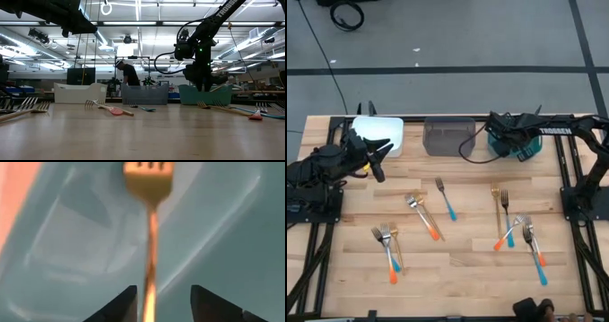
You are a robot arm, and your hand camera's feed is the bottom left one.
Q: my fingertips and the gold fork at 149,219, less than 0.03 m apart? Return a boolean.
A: false
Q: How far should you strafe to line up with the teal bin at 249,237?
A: right 5.8 cm
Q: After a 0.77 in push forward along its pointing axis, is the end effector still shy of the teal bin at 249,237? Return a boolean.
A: true
